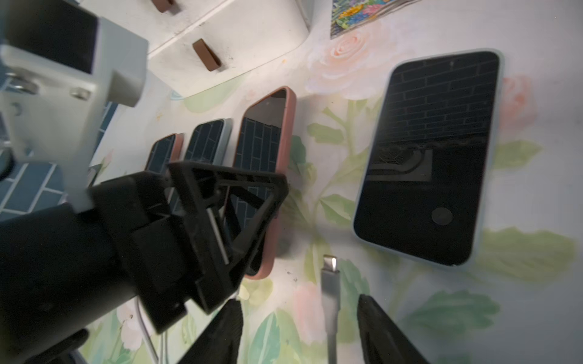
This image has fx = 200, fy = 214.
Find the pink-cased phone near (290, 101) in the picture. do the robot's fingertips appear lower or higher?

In the picture, the robot's fingertips appear lower than the pink-cased phone near (290, 101).

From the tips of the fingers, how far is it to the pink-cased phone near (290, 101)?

5.8 inches from the fingertips.

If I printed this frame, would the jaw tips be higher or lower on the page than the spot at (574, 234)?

The jaw tips are lower in the frame.

